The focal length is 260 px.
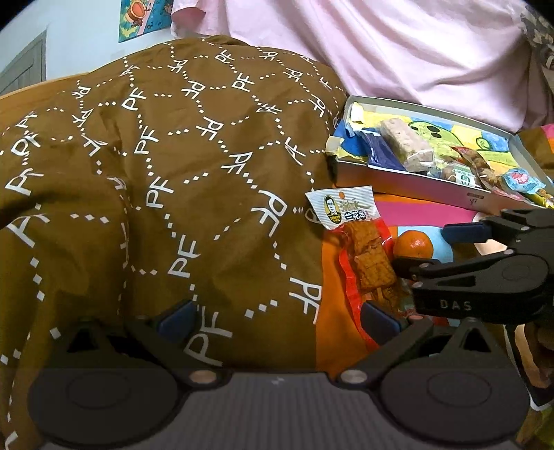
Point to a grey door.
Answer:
(24, 69)

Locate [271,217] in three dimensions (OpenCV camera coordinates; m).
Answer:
(-0.005, -0.016, 0.180)

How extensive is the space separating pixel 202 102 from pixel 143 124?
0.077m

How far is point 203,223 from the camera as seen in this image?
0.188m

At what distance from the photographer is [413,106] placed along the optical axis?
383 mm

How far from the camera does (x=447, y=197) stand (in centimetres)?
23.9

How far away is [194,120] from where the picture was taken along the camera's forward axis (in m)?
0.253

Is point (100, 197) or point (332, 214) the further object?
point (332, 214)

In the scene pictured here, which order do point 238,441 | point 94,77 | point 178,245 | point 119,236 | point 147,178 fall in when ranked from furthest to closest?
point 94,77 > point 147,178 > point 178,245 > point 119,236 > point 238,441

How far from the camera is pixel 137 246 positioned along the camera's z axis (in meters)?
0.178

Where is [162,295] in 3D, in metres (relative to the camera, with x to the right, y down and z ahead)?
(-0.076, 0.036, 0.153)

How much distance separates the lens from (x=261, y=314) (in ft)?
0.465

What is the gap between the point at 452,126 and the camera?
0.368m

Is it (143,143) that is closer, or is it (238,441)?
(238,441)

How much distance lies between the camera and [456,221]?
233 millimetres

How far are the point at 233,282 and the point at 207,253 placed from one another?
32mm

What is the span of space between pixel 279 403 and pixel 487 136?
0.555 metres
